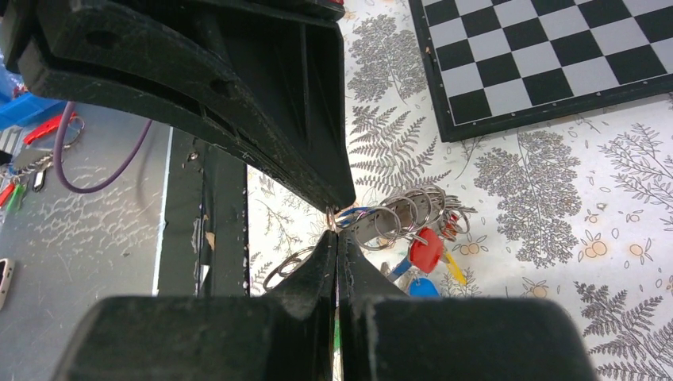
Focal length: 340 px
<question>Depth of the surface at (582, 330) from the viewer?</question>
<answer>25.9 centimeters</answer>
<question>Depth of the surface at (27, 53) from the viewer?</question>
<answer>9.6 centimeters</answer>
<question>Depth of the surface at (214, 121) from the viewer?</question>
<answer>12.4 centimeters</answer>
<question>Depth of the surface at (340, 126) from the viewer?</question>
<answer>15.5 centimeters</answer>
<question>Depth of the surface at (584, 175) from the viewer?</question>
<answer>30.1 centimeters</answer>
